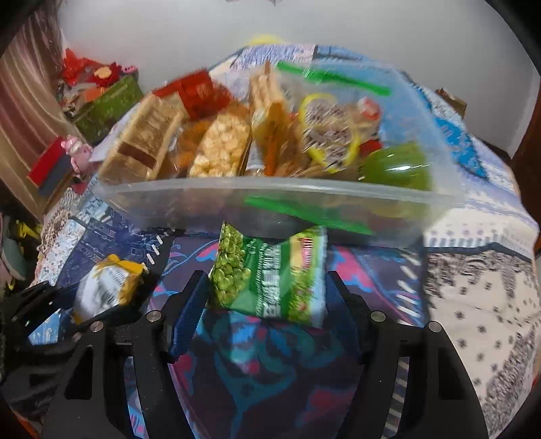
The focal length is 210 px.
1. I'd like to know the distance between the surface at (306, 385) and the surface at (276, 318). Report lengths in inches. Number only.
1.8
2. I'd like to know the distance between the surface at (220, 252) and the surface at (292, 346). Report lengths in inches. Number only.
2.8
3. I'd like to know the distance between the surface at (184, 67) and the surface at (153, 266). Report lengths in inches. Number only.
57.6
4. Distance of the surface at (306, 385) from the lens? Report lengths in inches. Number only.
3.4
